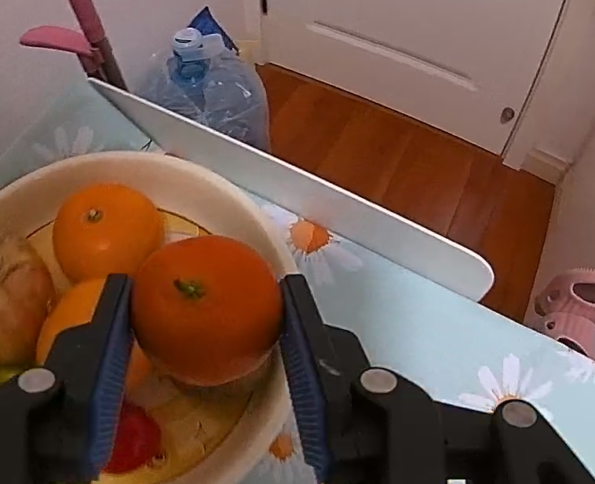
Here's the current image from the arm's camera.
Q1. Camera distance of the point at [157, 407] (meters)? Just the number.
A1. 0.216

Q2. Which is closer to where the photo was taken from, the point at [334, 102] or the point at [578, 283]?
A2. point at [578, 283]

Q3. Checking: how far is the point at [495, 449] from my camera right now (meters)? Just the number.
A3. 0.073

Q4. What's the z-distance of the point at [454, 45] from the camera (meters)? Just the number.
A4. 1.060

